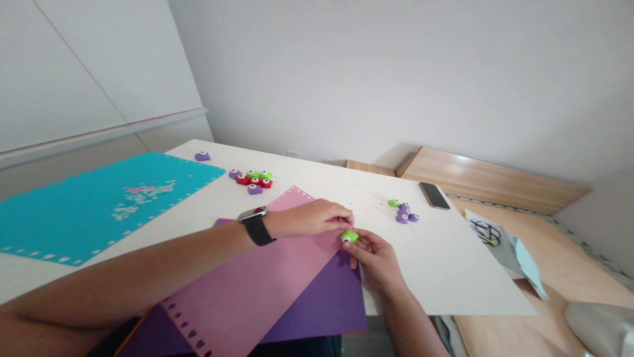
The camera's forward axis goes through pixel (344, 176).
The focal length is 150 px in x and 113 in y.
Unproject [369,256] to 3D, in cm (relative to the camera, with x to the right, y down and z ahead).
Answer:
(4.4, 18.4, 26.7)

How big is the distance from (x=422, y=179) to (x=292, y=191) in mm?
1050

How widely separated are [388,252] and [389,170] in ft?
3.468

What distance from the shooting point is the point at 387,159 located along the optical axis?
121.9 centimetres

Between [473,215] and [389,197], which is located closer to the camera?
[389,197]

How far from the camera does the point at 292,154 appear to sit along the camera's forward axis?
1.202 meters

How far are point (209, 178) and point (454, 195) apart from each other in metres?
1.569

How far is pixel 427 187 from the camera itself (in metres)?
0.660

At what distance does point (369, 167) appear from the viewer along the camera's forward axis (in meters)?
1.197

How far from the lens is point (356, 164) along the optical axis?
3.878 ft

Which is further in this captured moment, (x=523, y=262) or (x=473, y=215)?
(x=473, y=215)

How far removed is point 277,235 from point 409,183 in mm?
595

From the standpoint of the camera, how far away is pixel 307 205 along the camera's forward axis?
26.8 cm

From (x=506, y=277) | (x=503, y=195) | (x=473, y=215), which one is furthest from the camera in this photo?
(x=503, y=195)

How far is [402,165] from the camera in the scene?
1203 millimetres

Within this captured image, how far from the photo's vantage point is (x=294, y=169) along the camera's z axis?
53.4 centimetres

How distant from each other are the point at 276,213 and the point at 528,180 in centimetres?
187.4

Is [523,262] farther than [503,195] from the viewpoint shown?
No

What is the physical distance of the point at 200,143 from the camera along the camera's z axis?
19.51 inches

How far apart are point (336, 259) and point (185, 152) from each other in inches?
22.33

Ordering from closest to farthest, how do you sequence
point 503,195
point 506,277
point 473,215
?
point 506,277
point 473,215
point 503,195

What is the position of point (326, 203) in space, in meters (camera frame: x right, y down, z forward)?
(-0.030, 0.066, 0.278)

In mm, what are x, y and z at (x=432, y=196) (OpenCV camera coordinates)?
(355, 108, 616)
